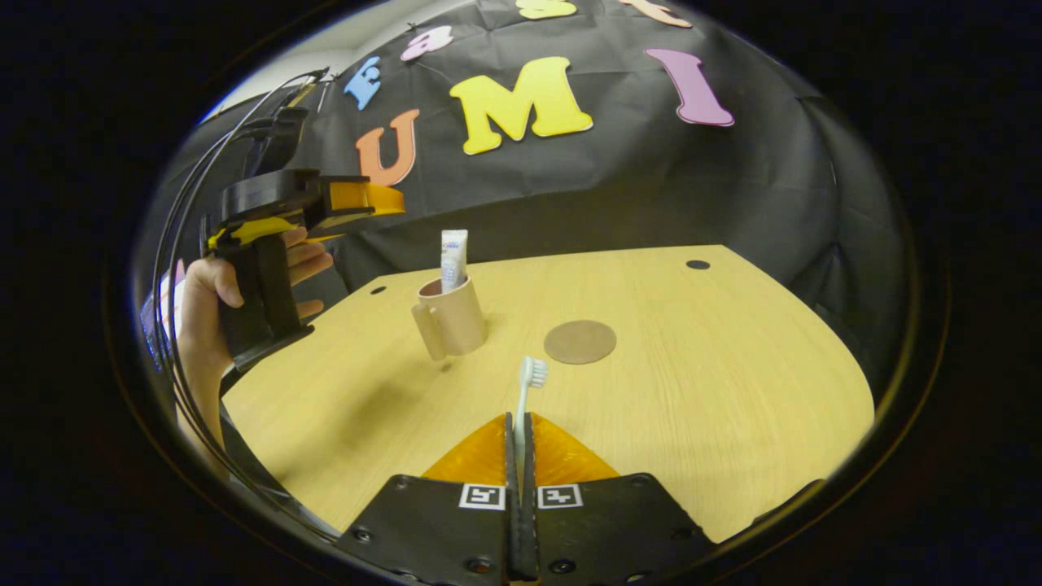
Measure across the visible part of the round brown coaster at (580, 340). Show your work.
True size ≈ 8.9 cm
Opposite edges: (544, 342), (616, 342)
Size in the image = 616 − 544 = 72 px
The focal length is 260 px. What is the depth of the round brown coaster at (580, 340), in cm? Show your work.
Depth = focal length × true size / size in the image = 260 × 8.9 / 72 = 32.1 cm
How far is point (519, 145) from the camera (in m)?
0.577
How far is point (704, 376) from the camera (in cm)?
20.8
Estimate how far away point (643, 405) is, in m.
0.201
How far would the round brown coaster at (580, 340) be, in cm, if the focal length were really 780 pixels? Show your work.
Depth = focal length × true size / size in the image = 780 × 8.9 / 72 = 96.4 cm
